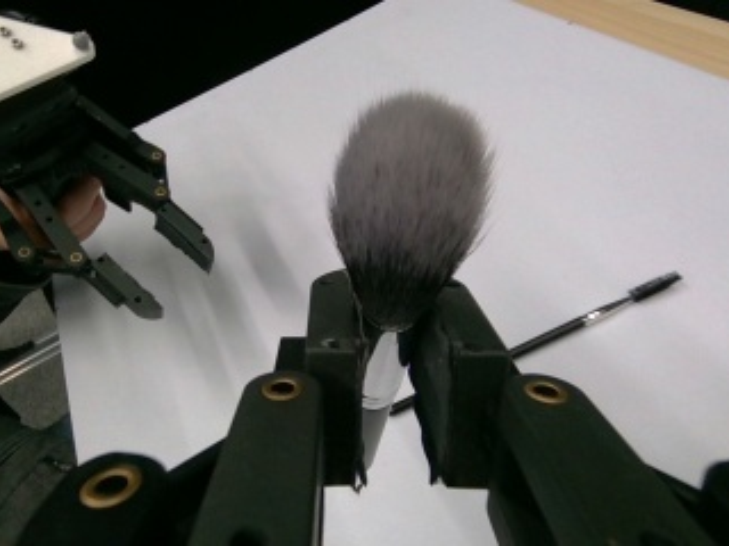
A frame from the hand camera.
1. Checking: how far is the makeup brush near (411,205) from my camera right now? Use centimetres. Return JSON.
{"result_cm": 7.5}
2. What's the z-distance of the spot at pixel (92,333) from the camera? Use centimetres. Return JSON.
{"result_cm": 34.5}
3. what depth is the spot at pixel (604,401) at
Use centimetres. Return JSON.
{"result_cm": 24.1}
4. Which is the more distant of the spot at pixel (395,460) and the spot at pixel (654,176)? Return JSON.
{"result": "spot at pixel (654,176)"}
5. Quick one: depth of the spot at pixel (693,85)? Use centimetres. Return JSON.
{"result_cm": 36.2}
6. Which one is less deep in the scene, the spot at pixel (130,346) or the spot at pixel (121,253)? Return JSON.
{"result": "spot at pixel (130,346)"}
7. Distance from the makeup brush near (411,205) to the spot at pixel (92,333)? Use centimetres. Return JSON.
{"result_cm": 34.3}
